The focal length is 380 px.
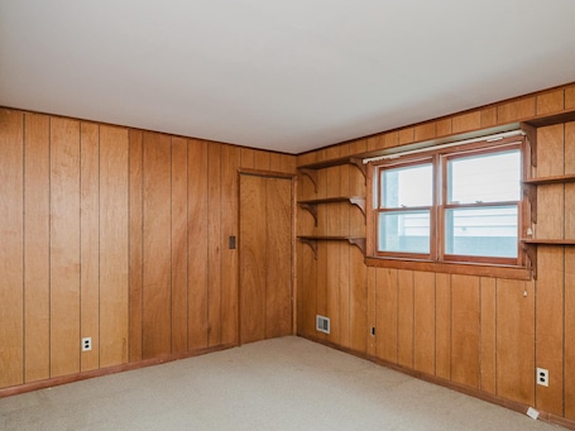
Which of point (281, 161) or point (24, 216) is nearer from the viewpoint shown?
point (24, 216)

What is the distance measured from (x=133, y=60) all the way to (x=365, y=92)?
157 cm

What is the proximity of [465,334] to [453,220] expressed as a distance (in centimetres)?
98

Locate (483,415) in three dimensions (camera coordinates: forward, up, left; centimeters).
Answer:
(268, -146, -143)

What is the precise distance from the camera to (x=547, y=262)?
2681mm

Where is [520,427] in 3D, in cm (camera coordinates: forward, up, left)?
(249, -145, -158)

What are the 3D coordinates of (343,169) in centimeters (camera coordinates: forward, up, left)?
(447, 52, -65)

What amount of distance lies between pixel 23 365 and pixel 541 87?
14.9 ft

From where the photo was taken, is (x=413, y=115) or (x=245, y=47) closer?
(x=245, y=47)

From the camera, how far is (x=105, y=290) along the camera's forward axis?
3.64m

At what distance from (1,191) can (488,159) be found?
400 cm

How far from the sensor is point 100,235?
11.9 feet

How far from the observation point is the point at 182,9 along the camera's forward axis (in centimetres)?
181

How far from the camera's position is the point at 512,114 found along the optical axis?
113 inches

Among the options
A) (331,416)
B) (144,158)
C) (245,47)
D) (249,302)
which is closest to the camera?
(245,47)

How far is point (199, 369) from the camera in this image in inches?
145

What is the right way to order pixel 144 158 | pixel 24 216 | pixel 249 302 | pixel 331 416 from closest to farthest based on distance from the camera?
pixel 331 416, pixel 24 216, pixel 144 158, pixel 249 302

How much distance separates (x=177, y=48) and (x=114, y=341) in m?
2.78

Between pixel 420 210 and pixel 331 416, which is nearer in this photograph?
pixel 331 416

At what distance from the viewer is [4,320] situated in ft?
10.4

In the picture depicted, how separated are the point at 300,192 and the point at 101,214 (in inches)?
93.2

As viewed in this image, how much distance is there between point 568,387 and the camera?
2.51 metres

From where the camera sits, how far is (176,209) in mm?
4083
